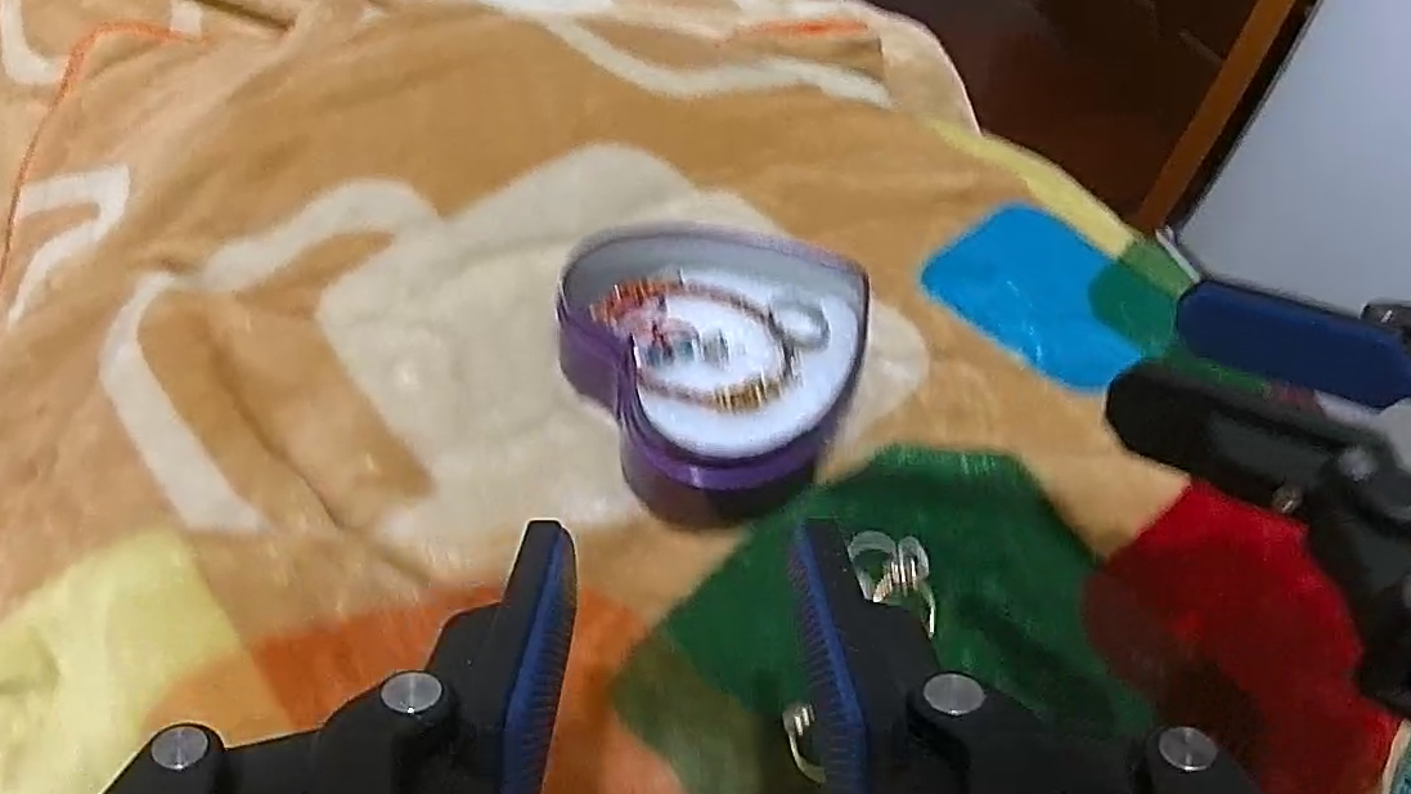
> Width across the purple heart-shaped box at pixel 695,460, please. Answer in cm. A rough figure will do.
approx. 9 cm
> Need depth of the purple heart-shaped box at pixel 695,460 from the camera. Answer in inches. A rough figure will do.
approx. 8 in
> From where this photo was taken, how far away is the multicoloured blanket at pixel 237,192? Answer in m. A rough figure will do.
approx. 0.28 m
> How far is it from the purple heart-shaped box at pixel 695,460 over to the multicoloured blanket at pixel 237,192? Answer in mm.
approx. 216 mm
